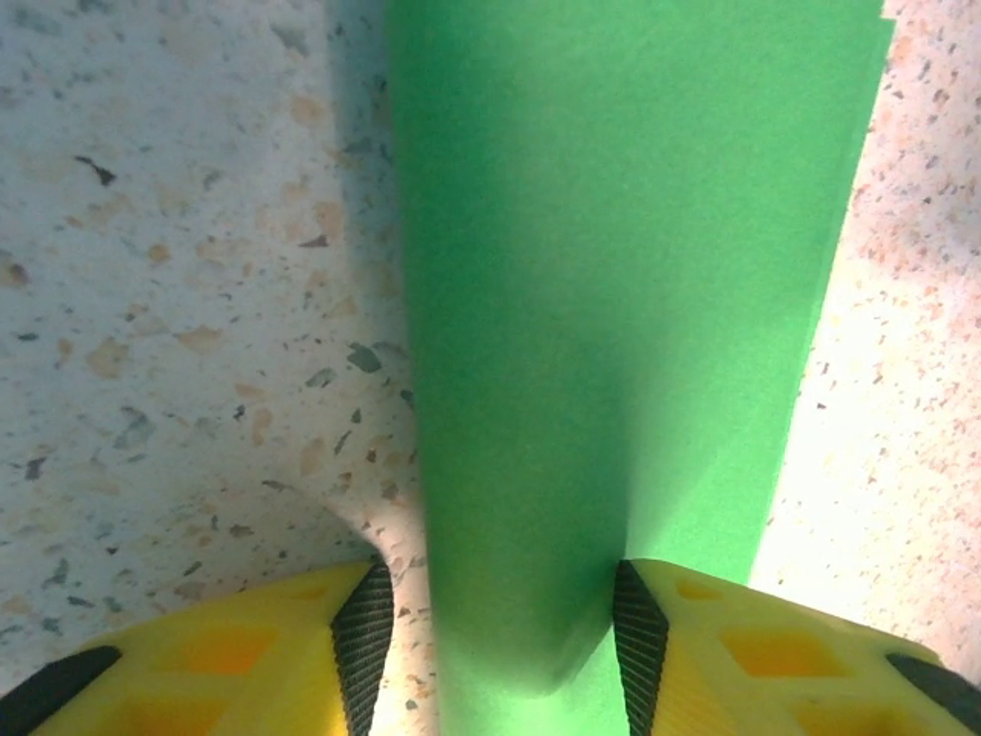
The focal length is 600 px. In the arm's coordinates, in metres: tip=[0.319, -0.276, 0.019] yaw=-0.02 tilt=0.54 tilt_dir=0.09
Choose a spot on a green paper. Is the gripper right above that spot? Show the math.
Green paper: pixel (624, 169)
Spot straight below the gripper: (498, 586)
Error right in the picture ~ 0.019 m
Error up in the picture ~ 0.060 m
Picture right, in the arm's axes = (cos(yaw), sin(yaw)) = (cos(-0.02), sin(-0.02)) = (1.000, -0.020)
Picture up, in the arm's axes = (-sin(yaw), cos(yaw)) = (0.020, 1.000)
Move = error right * picture right + error up * picture up = 0.019 * (1.000, -0.020) + 0.060 * (0.020, 1.000) = (0.020, 0.060) m
Goal = tip + move = (0.319, -0.276) + (0.020, 0.060) = (0.339, -0.216) m
Length of the move = sqrt(0.020**2 + 0.060**2) = 0.063 m
Lined up (within 0.02 m)? 0.063 >= 0.02, so no
